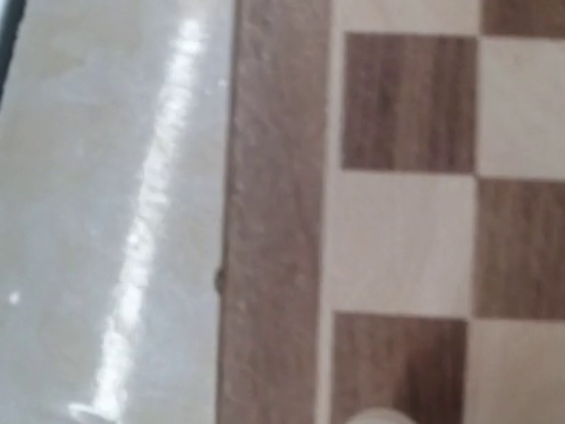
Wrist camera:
Between the spot at pixel (238, 118) and the spot at pixel (103, 153), which is further from where the shot was taken? Tell me briefly.
The spot at pixel (103, 153), by depth.
How far does the spot at pixel (452, 194) lie from the point of view of this shot in cm? Tell me briefly.
Maybe 14.9 centimetres.
If you stretched a string from the spot at pixel (508, 87) straight to the spot at pixel (452, 194), how long would it be in cm? Tell me briefly.
Somewhere around 2.6 centimetres.
Estimate depth: the spot at pixel (490, 406). In cm, please. Tell me briefly.
Estimated at 14.9 centimetres.
Can you tell how far the spot at pixel (324, 51) is from the camera in cm? Tell me briefly.
The spot at pixel (324, 51) sits about 15.3 centimetres away.
Are the camera and the spot at pixel (508, 87) separated by more than 30 centimetres? Reply YES or NO.
NO.
